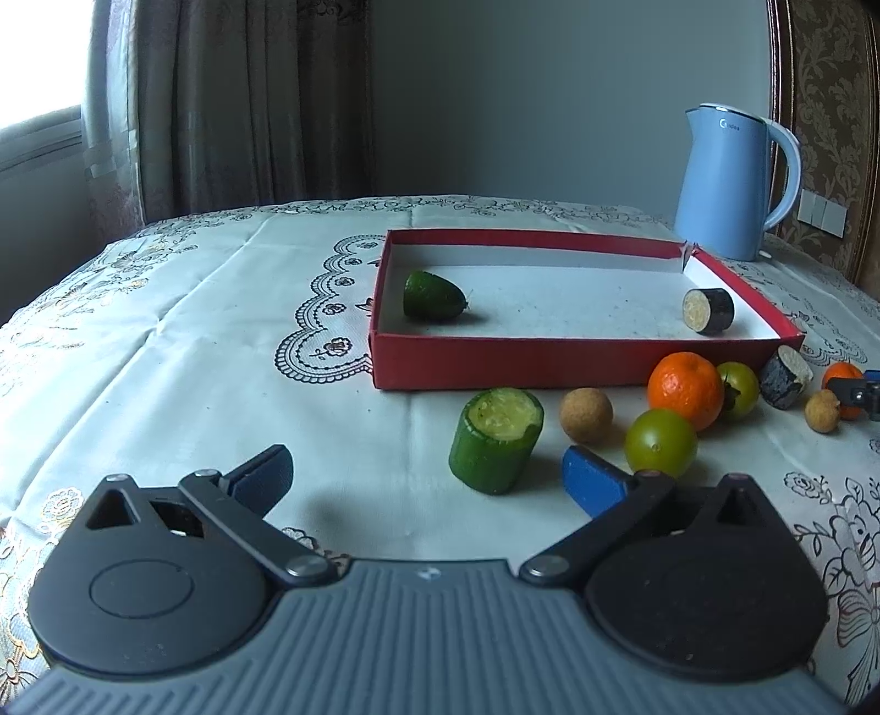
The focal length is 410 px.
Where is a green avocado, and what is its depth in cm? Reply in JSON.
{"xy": [432, 296], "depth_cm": 26.5}
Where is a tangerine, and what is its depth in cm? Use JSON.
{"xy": [685, 389], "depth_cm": 17.3}
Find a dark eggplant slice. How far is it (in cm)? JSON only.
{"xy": [708, 311], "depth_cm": 25.8}
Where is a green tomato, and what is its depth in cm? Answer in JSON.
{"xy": [660, 443], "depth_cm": 14.7}
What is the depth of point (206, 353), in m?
0.246
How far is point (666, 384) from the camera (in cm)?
18.1
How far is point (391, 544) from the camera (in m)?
0.137
